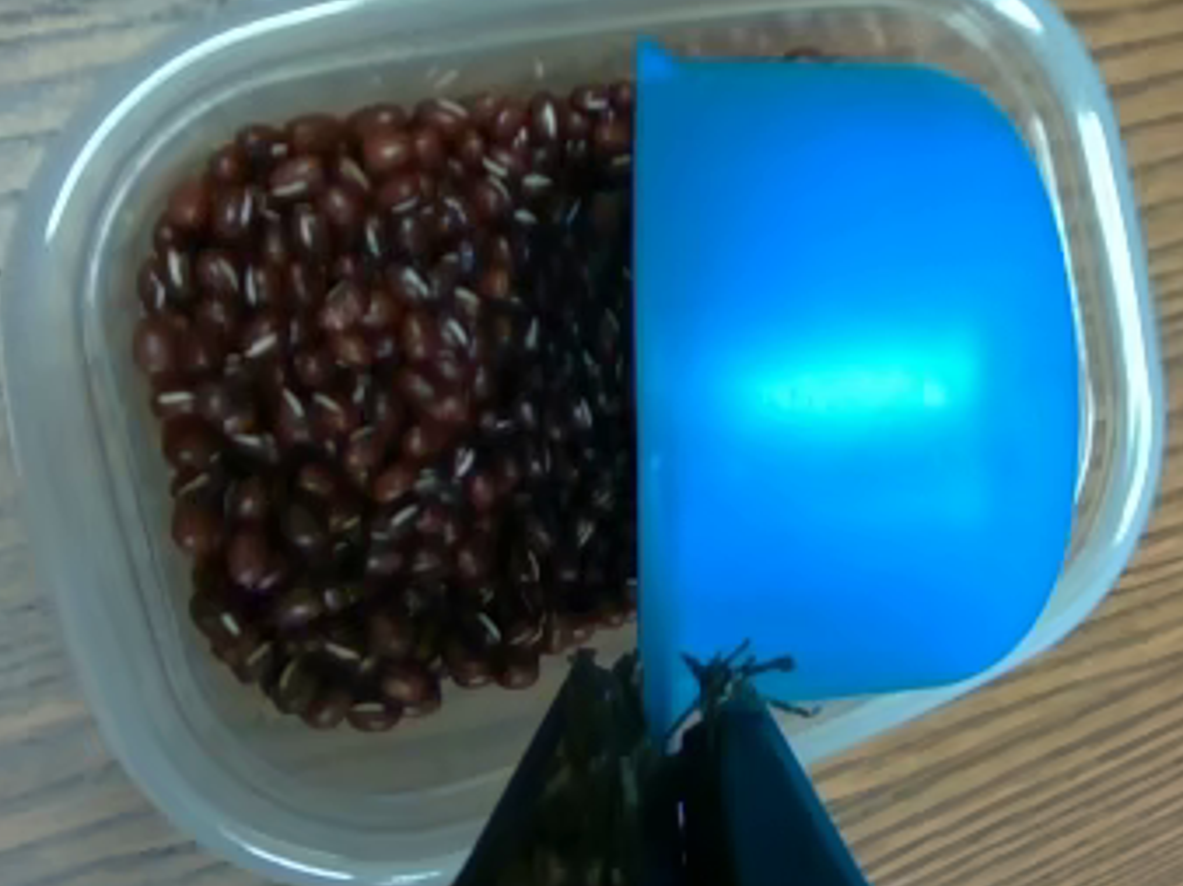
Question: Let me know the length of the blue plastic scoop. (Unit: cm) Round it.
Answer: 7cm

